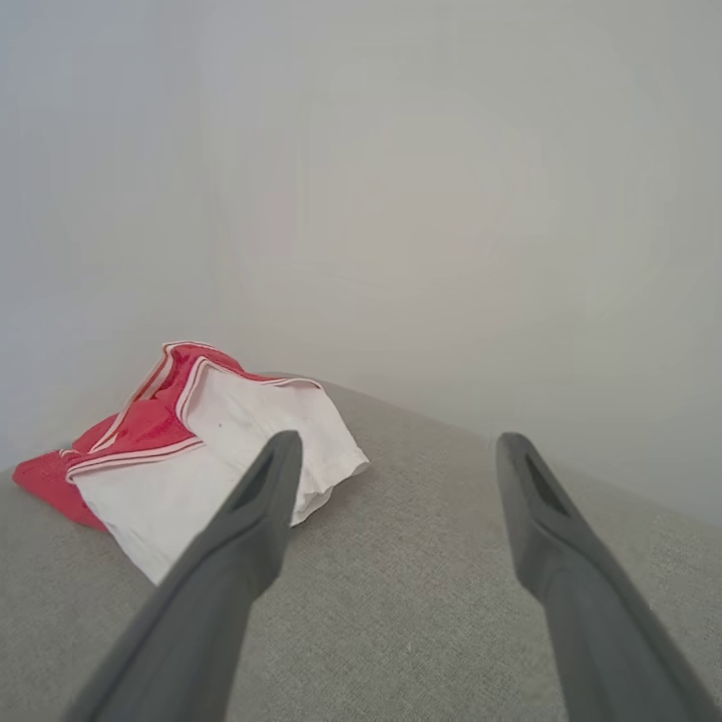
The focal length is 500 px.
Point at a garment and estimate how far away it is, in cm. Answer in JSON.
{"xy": [140, 482], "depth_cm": 31.9}
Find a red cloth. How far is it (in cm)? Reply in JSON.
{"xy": [140, 434], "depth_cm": 38.4}
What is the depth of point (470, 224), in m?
0.542
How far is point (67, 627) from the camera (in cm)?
27.5
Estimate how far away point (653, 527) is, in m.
0.290
